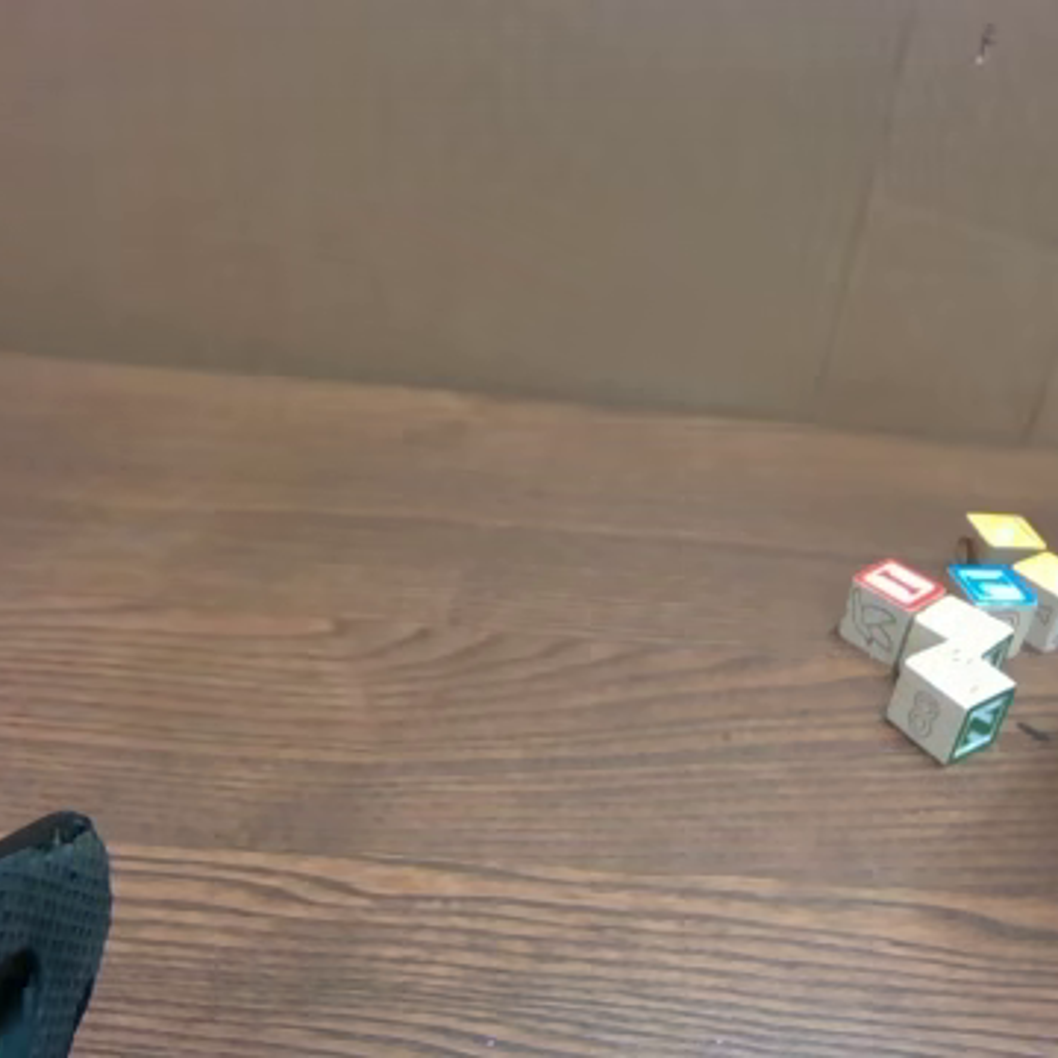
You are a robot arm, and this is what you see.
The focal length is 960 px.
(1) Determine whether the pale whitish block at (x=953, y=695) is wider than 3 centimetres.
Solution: Yep
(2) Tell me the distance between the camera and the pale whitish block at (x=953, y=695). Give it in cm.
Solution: 34.9 centimetres
